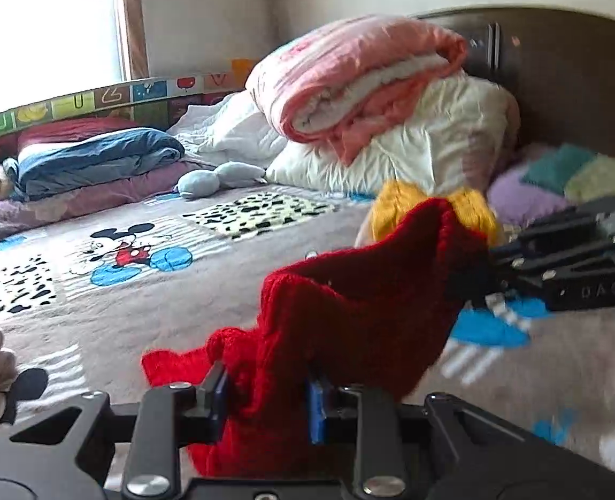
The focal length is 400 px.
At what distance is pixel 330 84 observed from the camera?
96.7 cm

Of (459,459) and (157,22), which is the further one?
(157,22)

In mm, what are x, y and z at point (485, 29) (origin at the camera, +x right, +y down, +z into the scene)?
(592, -716, 1058)

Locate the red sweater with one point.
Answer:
[339,307]

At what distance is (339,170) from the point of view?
39.92 inches

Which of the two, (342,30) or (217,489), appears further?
(342,30)

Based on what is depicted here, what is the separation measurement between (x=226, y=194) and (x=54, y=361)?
75.8 centimetres

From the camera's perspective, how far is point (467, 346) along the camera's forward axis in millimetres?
411

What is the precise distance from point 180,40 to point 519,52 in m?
1.435

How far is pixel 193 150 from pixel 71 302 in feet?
2.970

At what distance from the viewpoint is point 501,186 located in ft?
2.706

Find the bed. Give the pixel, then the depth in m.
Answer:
(159, 307), 0.519 m

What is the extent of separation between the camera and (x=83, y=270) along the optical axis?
25.81 inches

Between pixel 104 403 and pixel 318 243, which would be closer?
pixel 104 403

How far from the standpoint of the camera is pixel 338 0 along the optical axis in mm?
1552

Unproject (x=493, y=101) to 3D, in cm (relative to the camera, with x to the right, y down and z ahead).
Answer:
(48.8, -38.7, 90.4)

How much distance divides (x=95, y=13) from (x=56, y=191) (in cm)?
100.2

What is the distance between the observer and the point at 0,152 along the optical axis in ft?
3.971

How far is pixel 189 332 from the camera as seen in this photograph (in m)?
0.460
